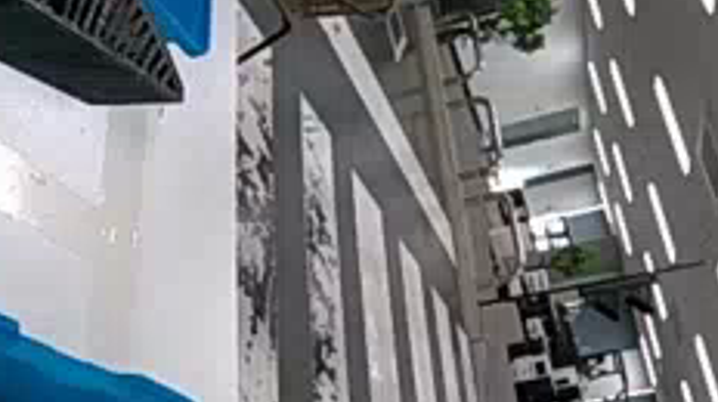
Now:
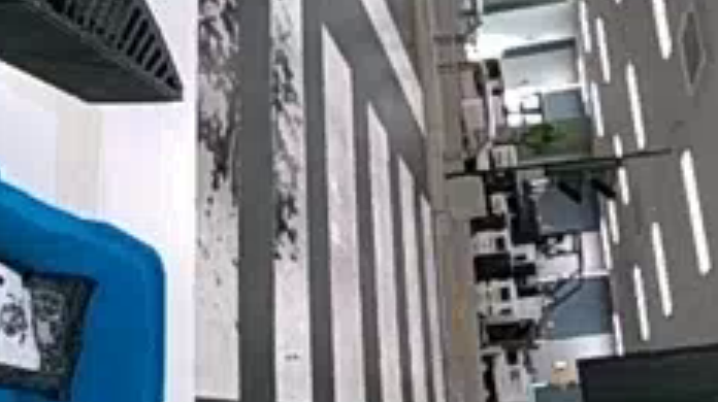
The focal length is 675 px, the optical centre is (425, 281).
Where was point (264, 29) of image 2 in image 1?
[297, 177]
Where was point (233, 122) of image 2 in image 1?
[269, 267]
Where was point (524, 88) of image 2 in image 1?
[548, 214]
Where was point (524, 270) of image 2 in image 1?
[568, 394]
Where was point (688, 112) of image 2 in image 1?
[717, 224]
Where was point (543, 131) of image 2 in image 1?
[571, 253]
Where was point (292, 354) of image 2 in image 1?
out of view
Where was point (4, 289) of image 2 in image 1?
out of view
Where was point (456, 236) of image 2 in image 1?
[495, 364]
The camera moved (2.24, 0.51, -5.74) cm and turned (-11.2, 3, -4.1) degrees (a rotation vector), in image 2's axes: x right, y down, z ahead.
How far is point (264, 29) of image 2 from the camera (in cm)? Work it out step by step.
Match in image 1: (297, 177)
Lens distortion: small
Corrected for the turn = (297, 177) rotated by (11.2, -3, 4.1) degrees = (265, 23)
Disparity in y = 23 - 29 = -6 px, too small to triangulate
Depth ~ 303.5 cm
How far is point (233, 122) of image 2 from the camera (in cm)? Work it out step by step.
Match in image 1: (269, 267)
Lens distortion: small
Corrected for the turn = (269, 267) rotated by (11.2, -3, 4.1) degrees = (233, 119)
Disparity in y = 119 - 122 = -3 px, too small to triangulate
Depth ~ 260.9 cm
